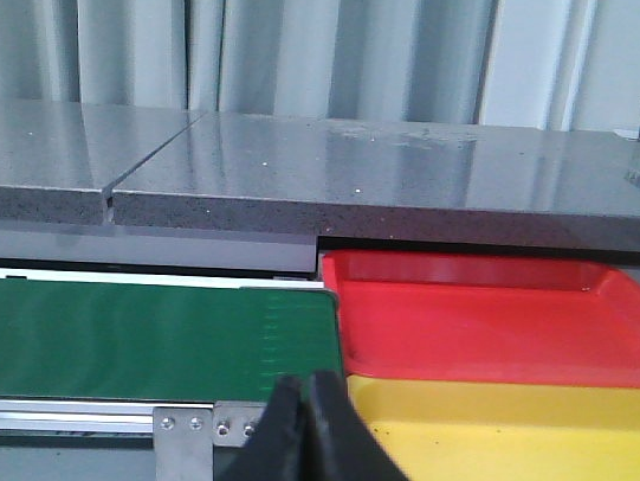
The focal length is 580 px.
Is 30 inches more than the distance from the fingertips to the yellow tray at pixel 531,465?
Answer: Yes
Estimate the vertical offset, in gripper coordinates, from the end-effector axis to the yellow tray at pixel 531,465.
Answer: Down by 7.6 inches
